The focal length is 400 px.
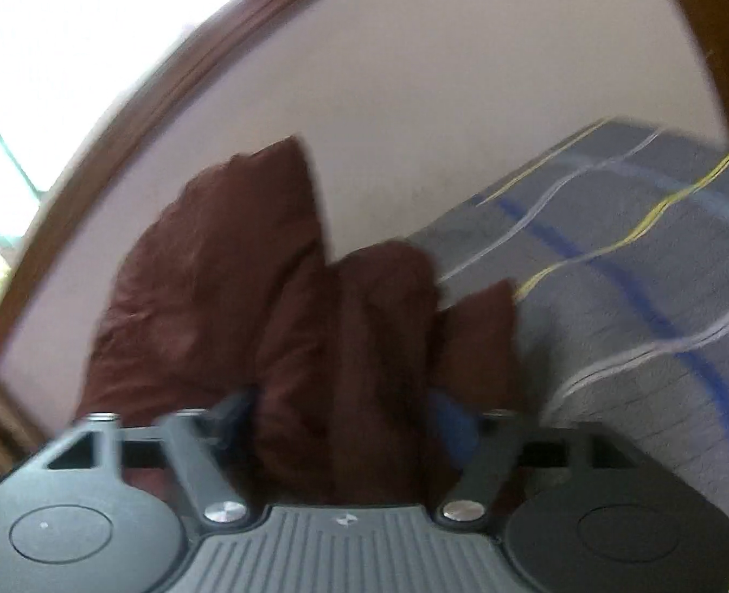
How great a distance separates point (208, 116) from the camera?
551mm

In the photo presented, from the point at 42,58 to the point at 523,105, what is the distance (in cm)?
94.0

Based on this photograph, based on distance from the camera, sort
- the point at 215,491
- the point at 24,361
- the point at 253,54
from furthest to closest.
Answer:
1. the point at 24,361
2. the point at 253,54
3. the point at 215,491

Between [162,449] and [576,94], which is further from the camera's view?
[576,94]

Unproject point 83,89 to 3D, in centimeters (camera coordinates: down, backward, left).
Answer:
(-41.0, -57.3, 54.4)

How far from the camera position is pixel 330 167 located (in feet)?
1.869

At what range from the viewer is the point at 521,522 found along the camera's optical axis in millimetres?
52

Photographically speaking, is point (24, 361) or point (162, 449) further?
point (24, 361)

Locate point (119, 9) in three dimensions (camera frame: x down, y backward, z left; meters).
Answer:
(-0.549, -0.516, 0.457)

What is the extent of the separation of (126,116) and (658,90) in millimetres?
927

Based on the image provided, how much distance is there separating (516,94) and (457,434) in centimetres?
60.5

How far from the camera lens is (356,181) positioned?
1.898ft

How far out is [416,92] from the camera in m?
0.542

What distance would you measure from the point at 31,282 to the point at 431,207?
0.808m

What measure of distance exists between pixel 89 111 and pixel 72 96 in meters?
0.059

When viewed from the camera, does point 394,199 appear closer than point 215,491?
No

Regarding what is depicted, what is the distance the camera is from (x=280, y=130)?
557 millimetres

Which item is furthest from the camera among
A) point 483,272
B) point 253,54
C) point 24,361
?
point 24,361

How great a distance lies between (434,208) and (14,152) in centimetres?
89.5

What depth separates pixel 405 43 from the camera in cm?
51.2

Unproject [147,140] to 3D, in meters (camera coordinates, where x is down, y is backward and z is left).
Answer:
(-0.257, -0.559, 0.352)

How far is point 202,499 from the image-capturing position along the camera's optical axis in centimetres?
5.8

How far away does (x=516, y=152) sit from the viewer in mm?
582
